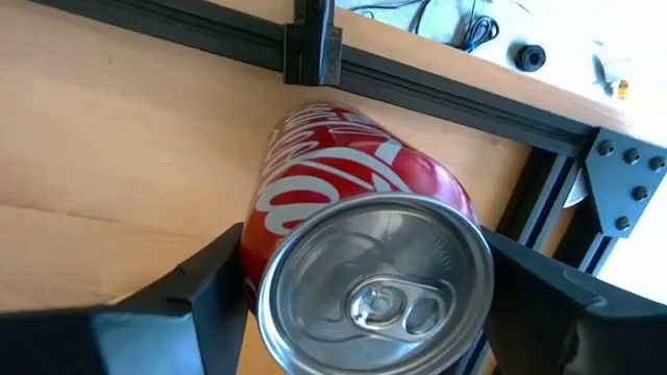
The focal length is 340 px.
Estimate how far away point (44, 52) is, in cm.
15.6
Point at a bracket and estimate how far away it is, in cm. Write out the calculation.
Position in the image: (625, 172)
Edge pixels: (604, 234), (634, 139)
Size in pixels = sqrt((634 - 604)^2 + (234 - 139)^2) = 100 px
Actual size: about 5.9 cm
Depth = focal length * actual size / size in pixels = 340 * 5.9 / 100 = 20.1 cm
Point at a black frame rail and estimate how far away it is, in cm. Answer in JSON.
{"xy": [417, 77], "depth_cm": 17.5}
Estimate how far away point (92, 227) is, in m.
0.186
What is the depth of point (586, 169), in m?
0.193
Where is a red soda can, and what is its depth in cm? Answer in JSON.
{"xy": [344, 198], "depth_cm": 7.0}
